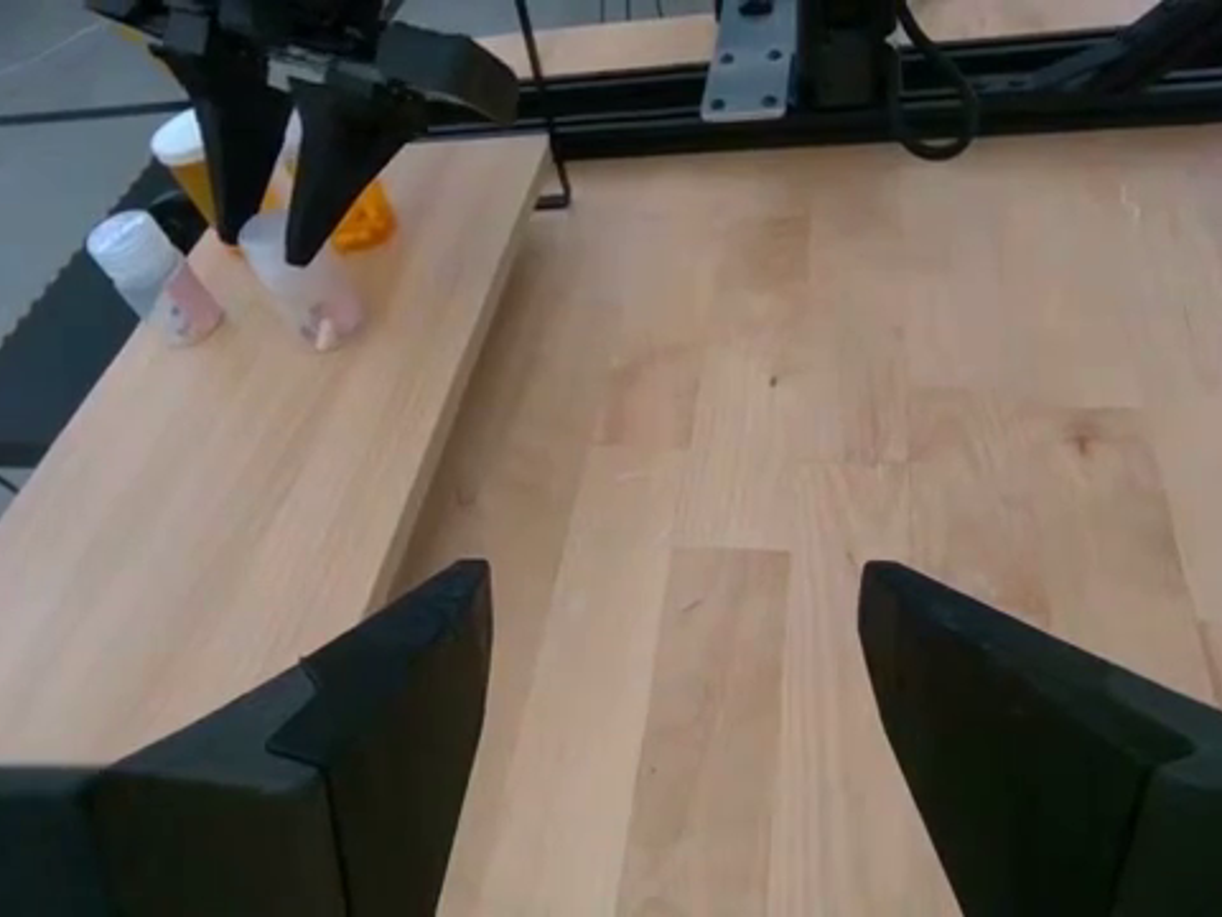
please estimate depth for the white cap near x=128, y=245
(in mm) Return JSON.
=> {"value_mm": 372}
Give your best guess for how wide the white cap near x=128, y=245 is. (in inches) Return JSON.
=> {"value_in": 1.2}
